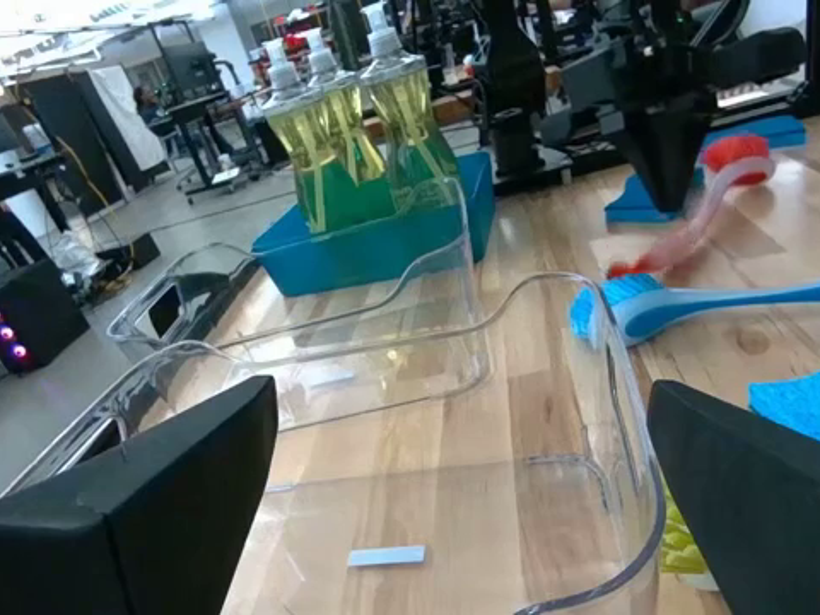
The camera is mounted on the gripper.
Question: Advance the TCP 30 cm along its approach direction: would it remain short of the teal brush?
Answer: No

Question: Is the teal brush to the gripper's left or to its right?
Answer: Right

